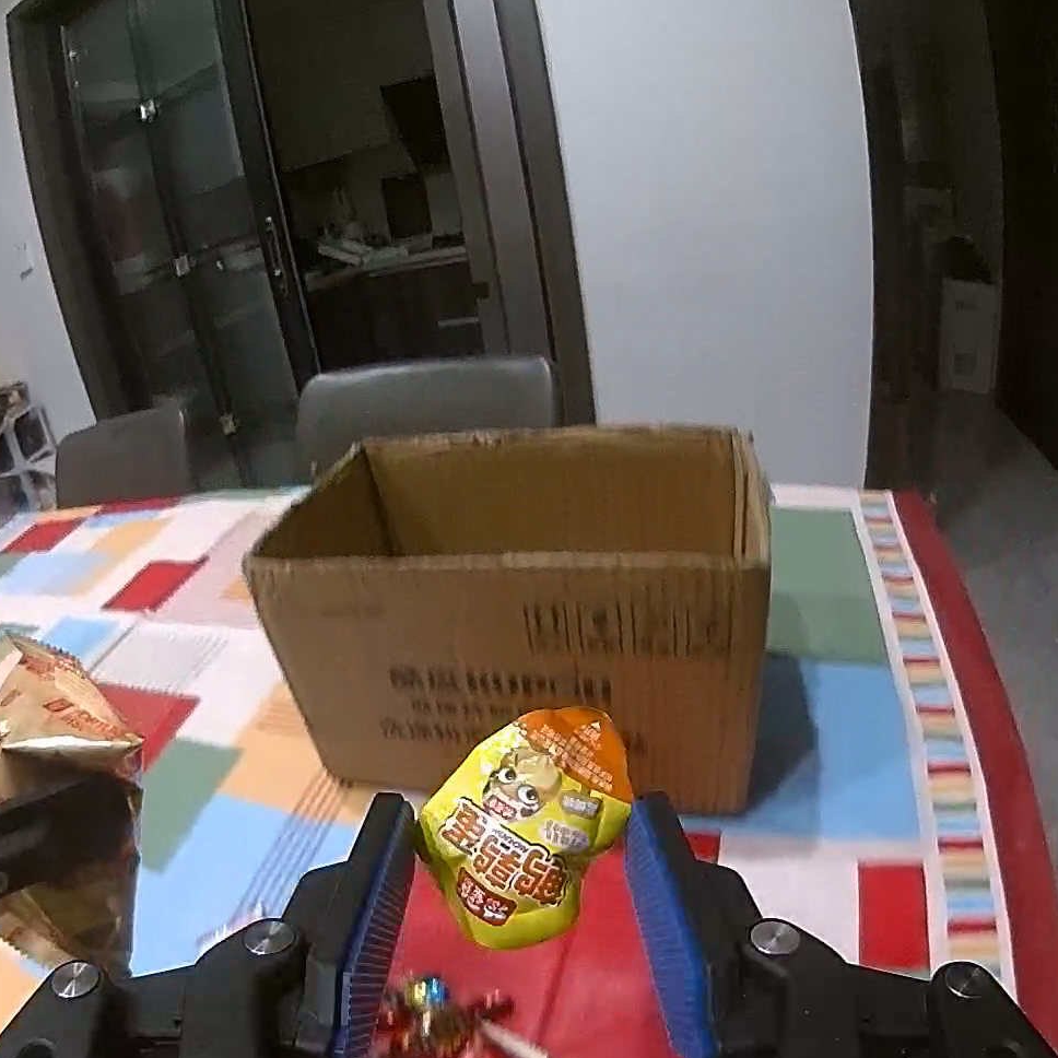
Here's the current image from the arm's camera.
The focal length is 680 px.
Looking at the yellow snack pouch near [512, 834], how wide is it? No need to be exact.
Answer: around 4 centimetres
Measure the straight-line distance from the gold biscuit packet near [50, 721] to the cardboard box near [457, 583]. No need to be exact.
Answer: around 17 centimetres
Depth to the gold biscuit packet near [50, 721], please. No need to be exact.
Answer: around 13 centimetres
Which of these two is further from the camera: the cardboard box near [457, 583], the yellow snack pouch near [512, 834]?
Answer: the cardboard box
